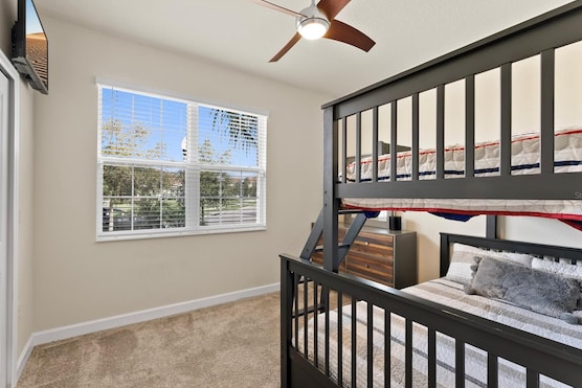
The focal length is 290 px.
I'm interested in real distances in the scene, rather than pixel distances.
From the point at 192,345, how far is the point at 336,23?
8.71 feet

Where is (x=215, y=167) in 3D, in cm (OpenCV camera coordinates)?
(-87, -30, 323)

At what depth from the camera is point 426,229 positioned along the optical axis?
3.43 metres

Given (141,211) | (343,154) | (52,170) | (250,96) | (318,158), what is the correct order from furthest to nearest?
(318,158) > (250,96) > (141,211) > (52,170) > (343,154)

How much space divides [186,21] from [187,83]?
0.70 meters

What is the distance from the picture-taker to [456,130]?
3172 mm

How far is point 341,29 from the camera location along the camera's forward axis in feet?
6.66

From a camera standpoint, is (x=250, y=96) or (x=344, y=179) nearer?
(x=344, y=179)

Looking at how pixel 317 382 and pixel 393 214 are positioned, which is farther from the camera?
pixel 393 214

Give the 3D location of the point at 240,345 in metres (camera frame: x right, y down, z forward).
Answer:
(-0.42, 1.23, 2.33)

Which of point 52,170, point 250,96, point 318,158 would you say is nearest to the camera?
point 52,170

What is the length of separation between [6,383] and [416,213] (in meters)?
3.84

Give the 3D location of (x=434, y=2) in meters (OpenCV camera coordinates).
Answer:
(1.10, -1.48, 2.29)

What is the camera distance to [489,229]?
2.87 metres

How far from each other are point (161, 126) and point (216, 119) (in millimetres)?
598

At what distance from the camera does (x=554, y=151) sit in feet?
2.80

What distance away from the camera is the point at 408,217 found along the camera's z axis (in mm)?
3591

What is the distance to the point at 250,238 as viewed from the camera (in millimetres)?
3466

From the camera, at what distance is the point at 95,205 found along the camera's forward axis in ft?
8.31

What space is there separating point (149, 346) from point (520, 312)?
8.98ft

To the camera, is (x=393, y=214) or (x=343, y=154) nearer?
(x=343, y=154)

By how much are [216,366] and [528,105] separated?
340 centimetres

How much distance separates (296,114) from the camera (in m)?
3.86
